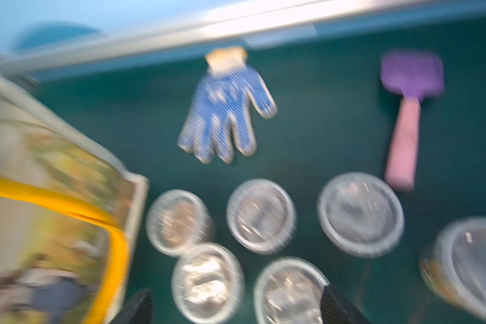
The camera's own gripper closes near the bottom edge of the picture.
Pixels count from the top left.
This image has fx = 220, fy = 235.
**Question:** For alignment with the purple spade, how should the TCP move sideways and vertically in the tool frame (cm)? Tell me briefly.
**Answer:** Roughly 25.4 centimeters right and 7.1 centimeters up.

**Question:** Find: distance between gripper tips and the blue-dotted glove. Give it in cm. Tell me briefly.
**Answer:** Approximately 35.0 centimeters.

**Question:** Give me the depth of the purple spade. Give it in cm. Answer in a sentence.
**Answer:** The camera is 31.4 centimeters from the purple spade.

